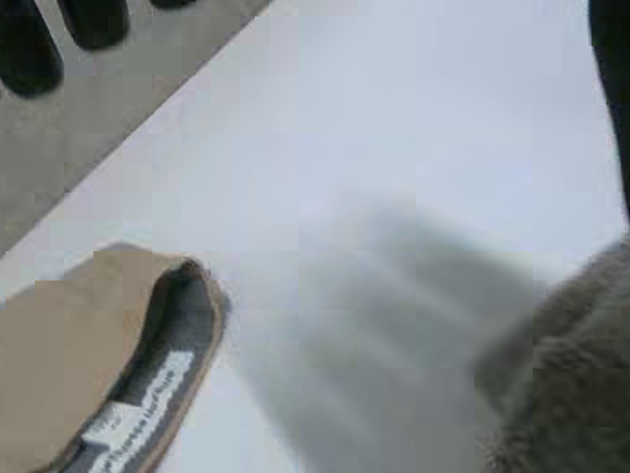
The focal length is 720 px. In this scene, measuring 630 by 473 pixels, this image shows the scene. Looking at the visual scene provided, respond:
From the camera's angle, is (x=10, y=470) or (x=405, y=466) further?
(x=10, y=470)

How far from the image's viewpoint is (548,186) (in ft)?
0.817

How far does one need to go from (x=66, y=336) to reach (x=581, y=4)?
0.893ft

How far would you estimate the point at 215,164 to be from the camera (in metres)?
0.457

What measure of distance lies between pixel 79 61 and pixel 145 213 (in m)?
0.212

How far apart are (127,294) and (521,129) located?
179 mm

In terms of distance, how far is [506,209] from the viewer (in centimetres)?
25.4

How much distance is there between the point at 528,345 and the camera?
0.686 feet

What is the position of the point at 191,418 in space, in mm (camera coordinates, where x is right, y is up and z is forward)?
(-48, -71, 281)

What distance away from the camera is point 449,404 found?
0.212m

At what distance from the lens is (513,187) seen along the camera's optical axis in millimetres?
260

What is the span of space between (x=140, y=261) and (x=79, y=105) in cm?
32.8

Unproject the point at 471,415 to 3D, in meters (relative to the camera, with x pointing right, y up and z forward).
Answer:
(0.044, -0.051, 0.205)

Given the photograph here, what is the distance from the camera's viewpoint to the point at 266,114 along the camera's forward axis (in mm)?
460

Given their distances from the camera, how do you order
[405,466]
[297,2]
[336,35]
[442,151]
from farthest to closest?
[297,2]
[336,35]
[442,151]
[405,466]

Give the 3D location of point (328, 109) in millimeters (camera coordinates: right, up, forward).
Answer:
(8, 72, 404)

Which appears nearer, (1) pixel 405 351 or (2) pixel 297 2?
(1) pixel 405 351

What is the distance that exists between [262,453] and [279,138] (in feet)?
0.713

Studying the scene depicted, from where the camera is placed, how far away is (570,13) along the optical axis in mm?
314

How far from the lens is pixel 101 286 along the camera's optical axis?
13.26 inches

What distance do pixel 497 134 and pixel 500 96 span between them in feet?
0.087

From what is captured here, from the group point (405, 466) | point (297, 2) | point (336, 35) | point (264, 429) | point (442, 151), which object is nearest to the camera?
point (405, 466)

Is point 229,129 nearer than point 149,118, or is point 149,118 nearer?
point 229,129
